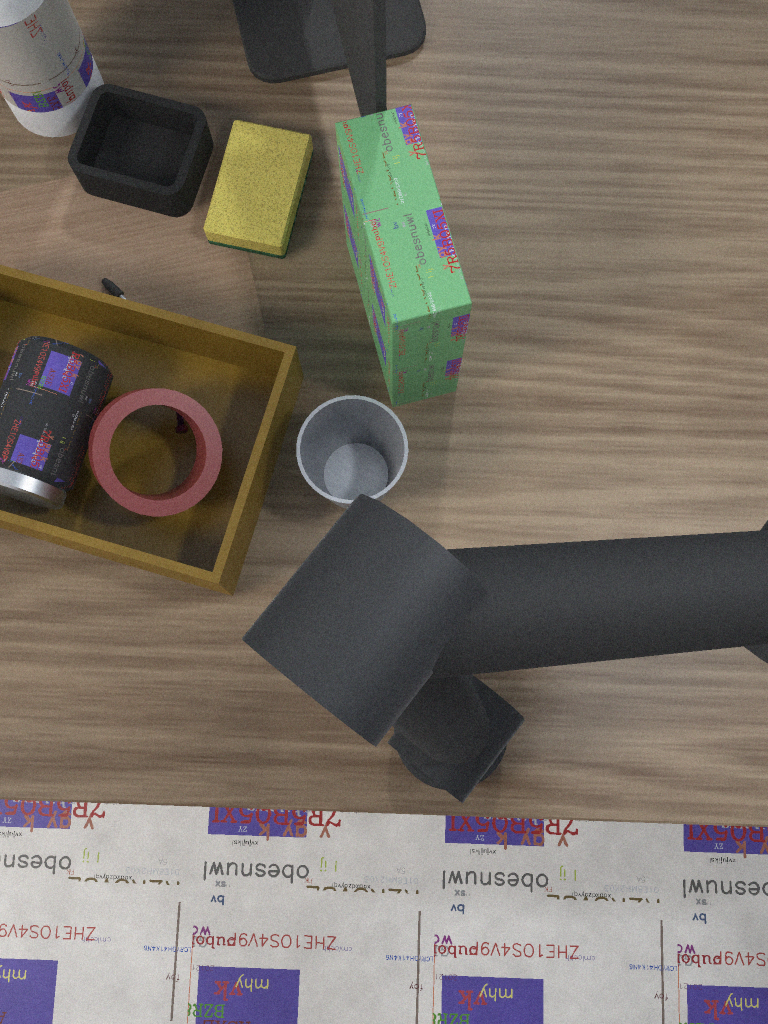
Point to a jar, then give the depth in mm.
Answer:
[48, 418], 837 mm

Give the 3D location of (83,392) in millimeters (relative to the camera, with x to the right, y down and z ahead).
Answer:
(-242, -96, 854)

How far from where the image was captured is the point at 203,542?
89.3 cm

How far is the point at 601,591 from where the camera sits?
0.433 m

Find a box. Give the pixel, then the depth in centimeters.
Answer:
(402,254), 74.0 centimeters

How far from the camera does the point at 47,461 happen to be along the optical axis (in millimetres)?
836

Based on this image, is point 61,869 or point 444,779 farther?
point 61,869

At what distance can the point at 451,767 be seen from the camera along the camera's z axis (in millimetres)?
730

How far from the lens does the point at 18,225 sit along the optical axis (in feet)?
3.138

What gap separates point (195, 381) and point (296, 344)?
9.4 cm

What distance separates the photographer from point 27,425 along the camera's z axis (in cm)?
83.2

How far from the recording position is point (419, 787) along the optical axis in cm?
85.5

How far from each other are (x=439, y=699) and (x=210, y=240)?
1.896 ft

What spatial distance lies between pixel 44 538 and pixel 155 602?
105mm

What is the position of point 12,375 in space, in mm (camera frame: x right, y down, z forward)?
(-297, -109, 848)

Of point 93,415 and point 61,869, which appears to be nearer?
point 93,415

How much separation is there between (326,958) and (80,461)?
0.888m

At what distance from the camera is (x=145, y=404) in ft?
2.735

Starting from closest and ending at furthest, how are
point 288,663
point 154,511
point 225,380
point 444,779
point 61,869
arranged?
point 288,663, point 444,779, point 154,511, point 225,380, point 61,869
